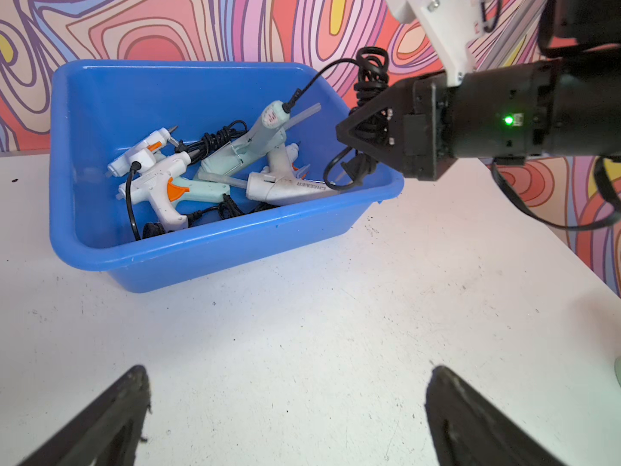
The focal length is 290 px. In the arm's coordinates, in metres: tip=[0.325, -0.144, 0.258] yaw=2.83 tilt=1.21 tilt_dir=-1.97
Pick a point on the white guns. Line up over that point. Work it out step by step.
White guns: pixel (158, 184)
Going straight down, the gripper lands at: (233, 456)
Error right in the picture ≈ -0.135 m
Error up in the picture ≈ 0.266 m
Picture right, in the arm's axes = (cos(yaw), sin(yaw)) = (cos(2.83), sin(2.83)) = (-0.952, 0.307)
Picture up, in the arm's axes = (-sin(yaw), cos(yaw)) = (-0.307, -0.952)
Move = error right * picture right + error up * picture up = -0.135 * (-0.952, 0.307) + 0.266 * (-0.307, -0.952) = (0.047, -0.295) m
New position = tip + move = (0.325, -0.144) + (0.047, -0.295) = (0.372, -0.439) m
Distance to move = sqrt(0.047^2 + (-0.295)^2) = 0.299 m
Lined up before the move (within 0.02 m)? 0.299 >= 0.02, so no
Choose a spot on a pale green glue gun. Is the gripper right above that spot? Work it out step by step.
Pale green glue gun: pixel (267, 128)
Going straight down, the gripper lands at: (233, 456)
Error right in the picture ≈ 0.001 m
Error up in the picture ≈ 0.350 m
Picture right, in the arm's axes = (cos(yaw), sin(yaw)) = (cos(2.83), sin(2.83)) = (-0.952, 0.307)
Picture up, in the arm's axes = (-sin(yaw), cos(yaw)) = (-0.307, -0.952)
Move = error right * picture right + error up * picture up = 0.001 * (-0.952, 0.307) + 0.350 * (-0.307, -0.952) = (-0.108, -0.333) m
New position = tip + move = (0.325, -0.144) + (-0.108, -0.333) = (0.217, -0.477) m
Distance to move = sqrt((-0.108)^2 + (-0.333)^2) = 0.350 m
Lined up (within 0.02 m)? 0.350 >= 0.02, so no
